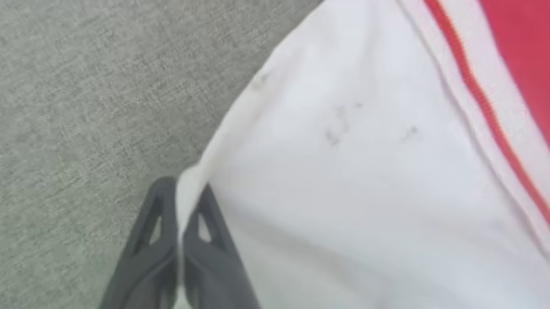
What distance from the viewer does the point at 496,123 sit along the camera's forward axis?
128 millimetres

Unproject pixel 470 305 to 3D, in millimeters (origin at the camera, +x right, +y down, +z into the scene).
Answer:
(51, 40, 119)

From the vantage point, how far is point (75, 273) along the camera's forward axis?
117 mm

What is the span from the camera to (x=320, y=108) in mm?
128

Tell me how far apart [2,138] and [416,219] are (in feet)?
0.42

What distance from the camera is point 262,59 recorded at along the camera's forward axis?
133 mm

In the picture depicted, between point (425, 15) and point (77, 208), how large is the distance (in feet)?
0.40

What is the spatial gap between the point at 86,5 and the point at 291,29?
0.228 ft

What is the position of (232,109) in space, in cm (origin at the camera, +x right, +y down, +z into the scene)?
(-1.3, -1.4, 12.5)

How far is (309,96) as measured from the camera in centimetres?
12.7

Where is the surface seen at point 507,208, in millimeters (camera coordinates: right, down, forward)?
(64, 15, 128)

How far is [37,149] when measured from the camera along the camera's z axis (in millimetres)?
123

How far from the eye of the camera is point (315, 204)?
4.81 inches

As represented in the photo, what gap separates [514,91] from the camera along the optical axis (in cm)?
12.7

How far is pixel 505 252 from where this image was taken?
124mm

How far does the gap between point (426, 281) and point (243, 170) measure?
0.190 ft

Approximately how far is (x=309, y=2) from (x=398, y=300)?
0.09m

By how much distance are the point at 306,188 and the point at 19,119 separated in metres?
0.10
